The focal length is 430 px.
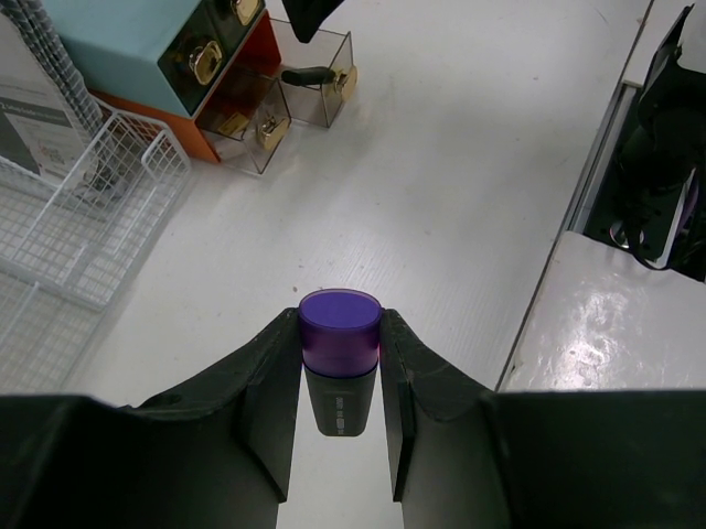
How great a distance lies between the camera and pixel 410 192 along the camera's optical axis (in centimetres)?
45.5

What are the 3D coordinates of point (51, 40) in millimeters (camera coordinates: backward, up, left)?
(-360, 194, 257)

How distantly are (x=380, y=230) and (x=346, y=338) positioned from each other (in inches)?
12.62

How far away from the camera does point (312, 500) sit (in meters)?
0.357

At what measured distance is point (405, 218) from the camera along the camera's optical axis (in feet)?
1.458

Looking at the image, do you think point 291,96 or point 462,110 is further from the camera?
point 462,110

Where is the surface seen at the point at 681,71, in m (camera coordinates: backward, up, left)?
(-0.306, 0.143, -0.233)

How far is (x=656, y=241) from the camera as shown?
1.345 ft

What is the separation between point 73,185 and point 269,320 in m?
0.240

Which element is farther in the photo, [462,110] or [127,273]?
[462,110]

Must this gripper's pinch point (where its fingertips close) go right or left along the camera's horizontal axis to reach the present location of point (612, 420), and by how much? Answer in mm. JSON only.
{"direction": "right", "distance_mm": 25}

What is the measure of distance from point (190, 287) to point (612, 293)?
1.341 ft

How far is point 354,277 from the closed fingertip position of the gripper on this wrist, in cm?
27.7

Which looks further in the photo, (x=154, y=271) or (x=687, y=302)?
(x=154, y=271)

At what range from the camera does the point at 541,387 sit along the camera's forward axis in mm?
373

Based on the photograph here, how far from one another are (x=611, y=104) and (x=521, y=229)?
0.192m

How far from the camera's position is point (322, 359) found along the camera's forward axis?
0.136 m

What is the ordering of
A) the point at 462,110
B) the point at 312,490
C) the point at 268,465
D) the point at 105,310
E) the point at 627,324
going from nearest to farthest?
the point at 268,465
the point at 312,490
the point at 627,324
the point at 105,310
the point at 462,110

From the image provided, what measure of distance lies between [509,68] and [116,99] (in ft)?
1.421

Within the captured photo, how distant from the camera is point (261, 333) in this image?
117 mm

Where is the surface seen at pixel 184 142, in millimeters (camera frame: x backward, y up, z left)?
(-465, 139, 186)

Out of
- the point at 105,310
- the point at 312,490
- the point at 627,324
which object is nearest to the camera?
the point at 312,490

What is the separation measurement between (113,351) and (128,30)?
294 millimetres

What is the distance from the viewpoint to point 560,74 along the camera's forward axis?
0.494 meters

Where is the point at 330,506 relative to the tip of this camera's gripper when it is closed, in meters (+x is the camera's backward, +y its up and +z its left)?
(-0.205, -0.179, 0.015)

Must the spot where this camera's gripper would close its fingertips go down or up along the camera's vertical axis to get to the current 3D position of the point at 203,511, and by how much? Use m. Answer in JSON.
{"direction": "down", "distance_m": 0.019}

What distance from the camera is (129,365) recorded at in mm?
413
